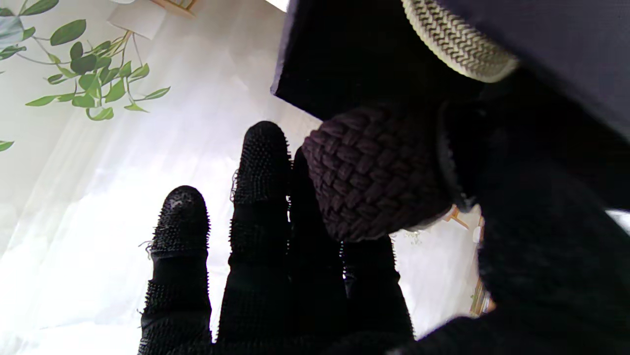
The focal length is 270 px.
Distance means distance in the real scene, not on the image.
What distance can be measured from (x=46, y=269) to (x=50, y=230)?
0.055 m

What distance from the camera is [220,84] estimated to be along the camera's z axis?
456mm

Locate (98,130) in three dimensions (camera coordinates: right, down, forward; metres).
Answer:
(-0.310, -0.074, 0.394)

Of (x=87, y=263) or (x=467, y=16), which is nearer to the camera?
(x=467, y=16)

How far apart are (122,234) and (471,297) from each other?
2.990 ft

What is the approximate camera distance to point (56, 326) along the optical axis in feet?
1.244

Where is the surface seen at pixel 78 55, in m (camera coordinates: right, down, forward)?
(-0.344, -0.186, 0.396)

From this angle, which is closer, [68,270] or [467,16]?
[467,16]

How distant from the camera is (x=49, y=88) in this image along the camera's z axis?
1.257ft

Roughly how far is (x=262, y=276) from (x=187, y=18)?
49.0 centimetres

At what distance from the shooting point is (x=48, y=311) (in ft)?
1.233

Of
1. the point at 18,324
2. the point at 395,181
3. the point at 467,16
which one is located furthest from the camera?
the point at 18,324

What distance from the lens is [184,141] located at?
1.433 ft

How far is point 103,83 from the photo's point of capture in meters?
0.400

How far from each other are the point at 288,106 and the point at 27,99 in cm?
38.3

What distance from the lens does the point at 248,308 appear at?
9.0 centimetres

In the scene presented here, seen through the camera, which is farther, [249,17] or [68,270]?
[249,17]

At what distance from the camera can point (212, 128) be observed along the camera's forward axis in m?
0.453

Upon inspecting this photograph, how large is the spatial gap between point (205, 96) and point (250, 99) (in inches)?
2.94

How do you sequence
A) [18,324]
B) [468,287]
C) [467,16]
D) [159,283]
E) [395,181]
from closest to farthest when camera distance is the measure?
[467,16] → [395,181] → [159,283] → [18,324] → [468,287]

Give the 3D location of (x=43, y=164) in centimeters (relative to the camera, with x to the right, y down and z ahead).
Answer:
(-37.4, -2.3, 37.3)

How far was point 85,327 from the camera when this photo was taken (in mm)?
392

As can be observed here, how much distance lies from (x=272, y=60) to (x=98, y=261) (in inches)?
16.76
